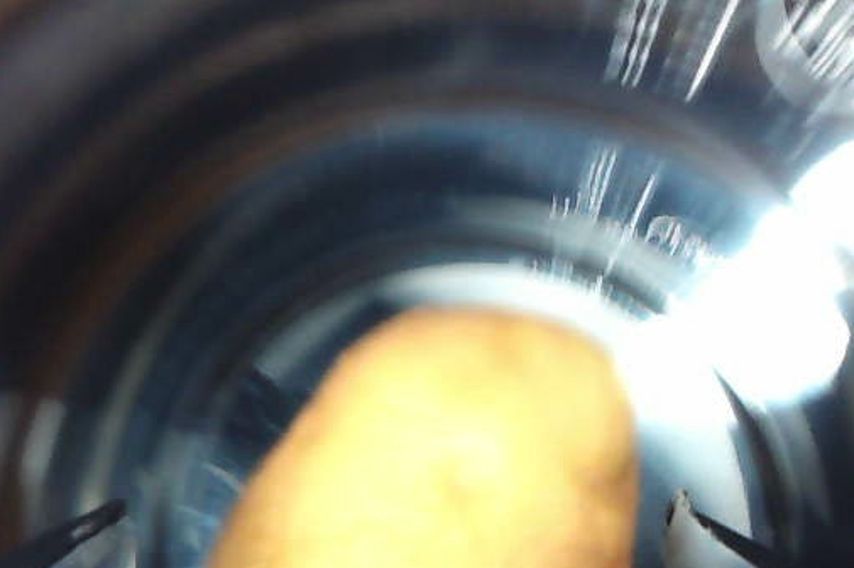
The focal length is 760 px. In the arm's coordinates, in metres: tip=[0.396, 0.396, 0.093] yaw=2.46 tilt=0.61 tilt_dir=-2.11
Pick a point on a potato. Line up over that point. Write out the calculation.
Potato: pixel (421, 538)
Spot straight below the gripper: (400, 521)
Offset right in the picture ≈ 0.007 m
Offset up in the picture ≈ -0.004 m
Picture right, in the arm's axes = (cos(yaw), sin(yaw)) = (cos(2.46), sin(2.46)) = (-0.777, 0.630)
Picture up, in the arm's axes = (-sin(yaw), cos(yaw)) = (-0.630, -0.777)
Move = offset right × picture right + offset up × picture up = 0.007 × (-0.777, 0.630) + (-0.004) × (-0.630, -0.777) = (-0.003, 0.008) m
New position = tip + move = (0.396, 0.396) + (-0.003, 0.008) = (0.393, 0.404) m
Distance to move = √((-0.003)² + 0.008²) = 0.009 m
Lined up to begin with (within 0.02 m)? 0.009 < 0.02, so yes
